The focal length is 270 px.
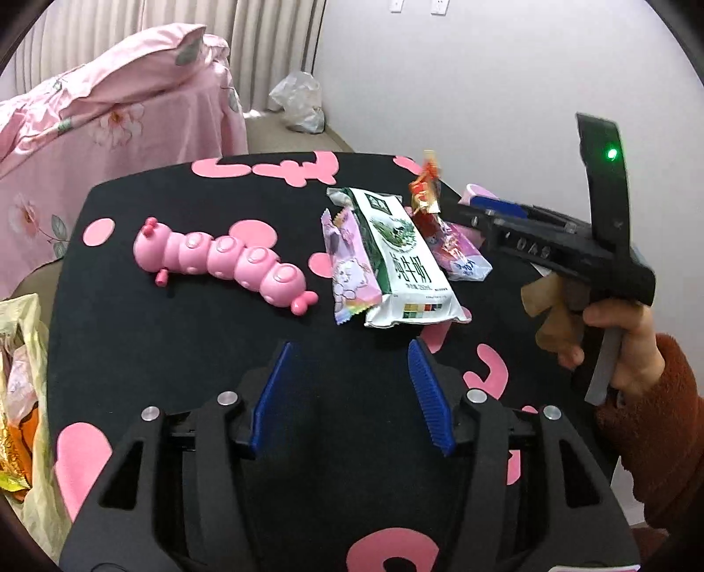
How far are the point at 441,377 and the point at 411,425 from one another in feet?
0.27

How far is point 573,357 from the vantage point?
0.467 ft

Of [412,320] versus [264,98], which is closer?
[412,320]

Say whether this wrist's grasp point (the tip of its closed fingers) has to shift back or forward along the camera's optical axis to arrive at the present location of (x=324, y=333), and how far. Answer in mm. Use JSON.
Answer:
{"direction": "forward", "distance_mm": 47}

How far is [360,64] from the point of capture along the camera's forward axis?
1.13 metres

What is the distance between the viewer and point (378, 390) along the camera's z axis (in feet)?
0.52

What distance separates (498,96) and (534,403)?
2.676 feet

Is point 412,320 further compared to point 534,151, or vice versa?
point 534,151

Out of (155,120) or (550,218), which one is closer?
(550,218)

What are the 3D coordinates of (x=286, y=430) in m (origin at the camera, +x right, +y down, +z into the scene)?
(-0.034, 0.082, 0.128)

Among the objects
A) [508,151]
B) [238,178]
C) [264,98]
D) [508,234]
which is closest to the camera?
[508,234]

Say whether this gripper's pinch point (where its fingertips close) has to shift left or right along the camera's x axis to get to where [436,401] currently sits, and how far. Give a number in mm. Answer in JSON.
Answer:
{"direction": "right", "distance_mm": 29}

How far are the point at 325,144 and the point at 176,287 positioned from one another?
1.62 m

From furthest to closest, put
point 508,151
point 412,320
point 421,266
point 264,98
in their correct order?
1. point 264,98
2. point 508,151
3. point 421,266
4. point 412,320

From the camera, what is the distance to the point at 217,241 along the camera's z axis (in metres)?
0.17

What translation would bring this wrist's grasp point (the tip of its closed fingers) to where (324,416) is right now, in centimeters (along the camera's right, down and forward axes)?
(-1.4, 4.2, 0.9)

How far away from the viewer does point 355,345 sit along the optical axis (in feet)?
0.58

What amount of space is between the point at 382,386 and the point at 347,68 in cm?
171.6

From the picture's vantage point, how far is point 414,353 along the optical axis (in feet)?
0.37

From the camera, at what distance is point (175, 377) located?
127 millimetres

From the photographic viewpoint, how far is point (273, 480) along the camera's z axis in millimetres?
107

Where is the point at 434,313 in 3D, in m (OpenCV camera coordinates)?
(0.058, 0.022, 0.176)

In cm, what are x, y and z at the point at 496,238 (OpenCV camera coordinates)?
(8.6, -2.5, 14.0)

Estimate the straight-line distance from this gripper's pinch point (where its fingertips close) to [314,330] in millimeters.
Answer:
51

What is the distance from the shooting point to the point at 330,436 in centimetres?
13.2

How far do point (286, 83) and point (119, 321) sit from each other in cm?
188.9

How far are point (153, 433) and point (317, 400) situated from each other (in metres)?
0.10
